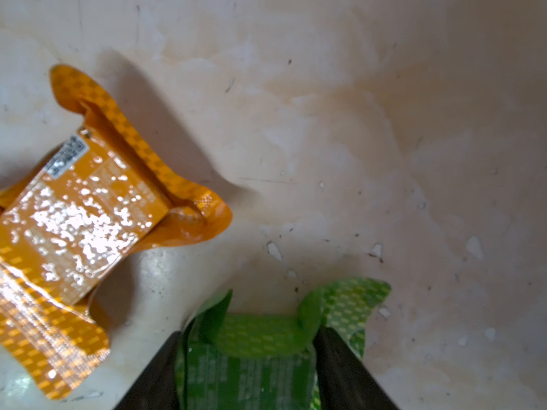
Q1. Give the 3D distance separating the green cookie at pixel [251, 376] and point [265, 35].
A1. about 4.0 inches

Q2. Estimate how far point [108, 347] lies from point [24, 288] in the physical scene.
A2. about 1.2 inches

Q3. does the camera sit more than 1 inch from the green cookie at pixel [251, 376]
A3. yes

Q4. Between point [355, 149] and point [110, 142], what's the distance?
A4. about 3.1 inches

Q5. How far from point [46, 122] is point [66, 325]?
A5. about 2.4 inches

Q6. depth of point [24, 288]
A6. about 2.8 inches

